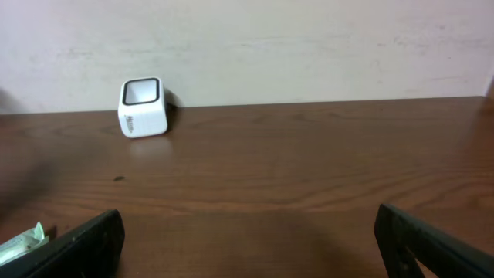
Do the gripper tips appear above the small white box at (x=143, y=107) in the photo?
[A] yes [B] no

[B] no

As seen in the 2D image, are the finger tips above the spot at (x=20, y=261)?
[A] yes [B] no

[A] yes

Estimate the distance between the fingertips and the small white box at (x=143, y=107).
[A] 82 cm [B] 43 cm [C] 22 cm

[B] 43 cm

